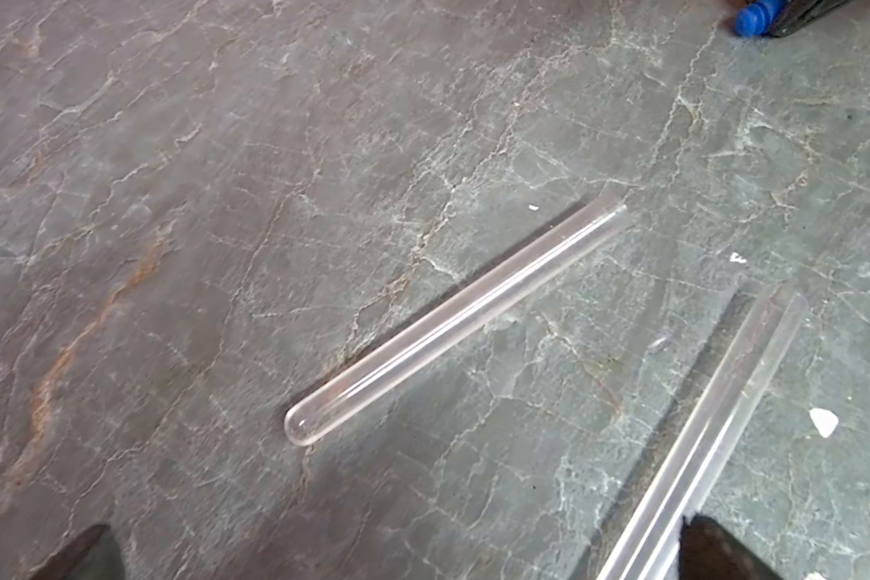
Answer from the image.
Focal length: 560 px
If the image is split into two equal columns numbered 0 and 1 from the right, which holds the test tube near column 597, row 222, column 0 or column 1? Column 0
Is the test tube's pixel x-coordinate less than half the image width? No
